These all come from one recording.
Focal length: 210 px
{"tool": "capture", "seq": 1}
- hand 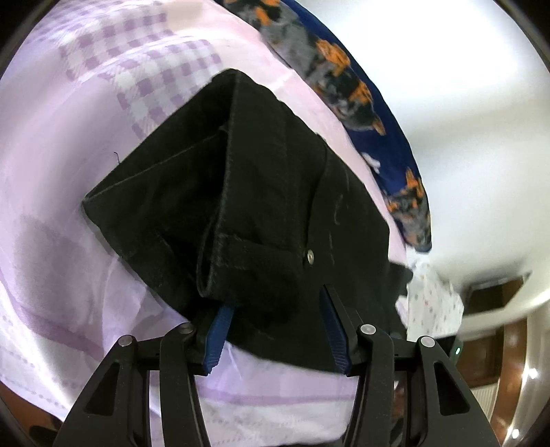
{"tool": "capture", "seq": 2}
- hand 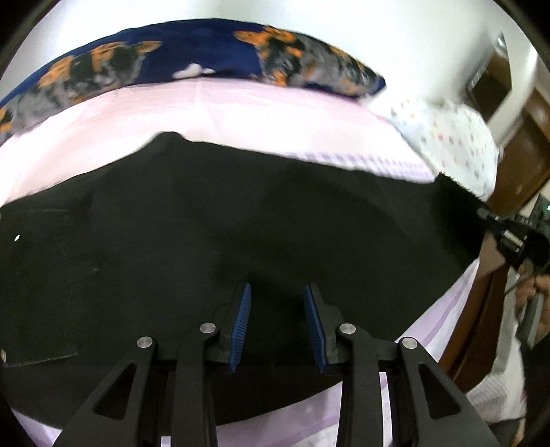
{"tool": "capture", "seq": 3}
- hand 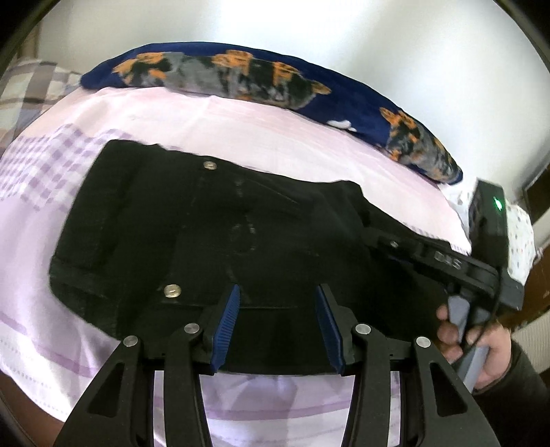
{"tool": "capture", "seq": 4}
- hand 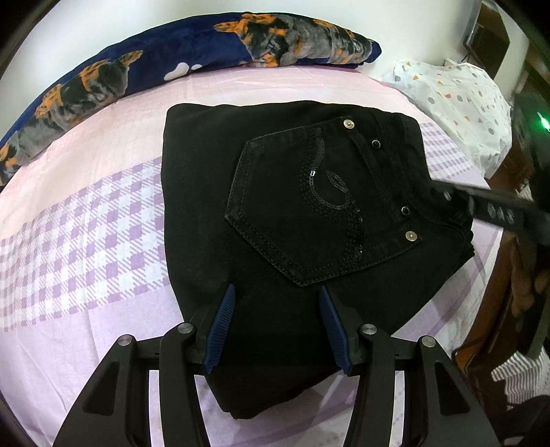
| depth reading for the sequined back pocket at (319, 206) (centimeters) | 14.2 |
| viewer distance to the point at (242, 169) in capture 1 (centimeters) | 10.8 |
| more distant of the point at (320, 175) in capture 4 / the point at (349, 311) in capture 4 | point at (320, 175) in capture 4 |
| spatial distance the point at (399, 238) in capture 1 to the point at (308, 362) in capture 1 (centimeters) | 62.2 |
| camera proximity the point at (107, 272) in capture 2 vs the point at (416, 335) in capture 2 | point at (107, 272) in capture 2 |
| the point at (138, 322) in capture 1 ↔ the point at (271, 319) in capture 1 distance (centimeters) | 8.9 |
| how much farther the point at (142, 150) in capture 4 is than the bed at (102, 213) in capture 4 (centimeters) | 4.7 |
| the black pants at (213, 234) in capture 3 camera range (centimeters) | 16.5 |
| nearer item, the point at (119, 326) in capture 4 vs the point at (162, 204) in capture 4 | point at (119, 326) in capture 4 |
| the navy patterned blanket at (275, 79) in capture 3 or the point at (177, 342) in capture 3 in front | point at (177, 342) in capture 3 |
